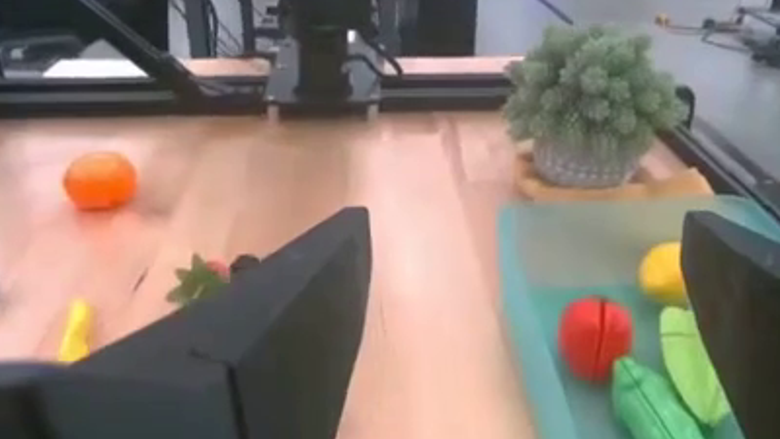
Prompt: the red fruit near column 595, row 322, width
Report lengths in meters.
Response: Something like 0.041 metres.

